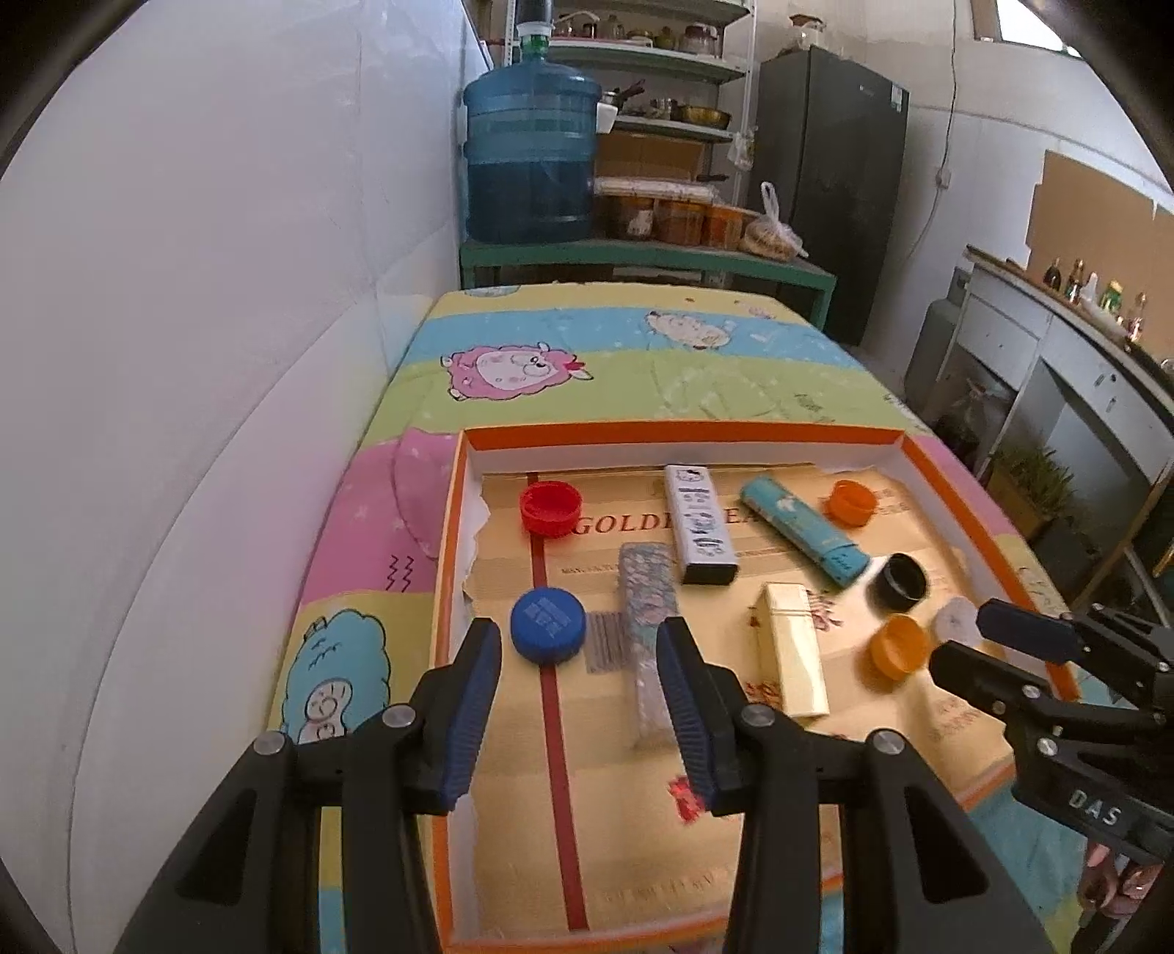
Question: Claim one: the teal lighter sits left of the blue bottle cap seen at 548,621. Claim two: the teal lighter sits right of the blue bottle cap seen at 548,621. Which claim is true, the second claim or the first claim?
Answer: The second claim.

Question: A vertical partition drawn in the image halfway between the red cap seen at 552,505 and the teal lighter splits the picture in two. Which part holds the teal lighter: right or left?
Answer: Right.

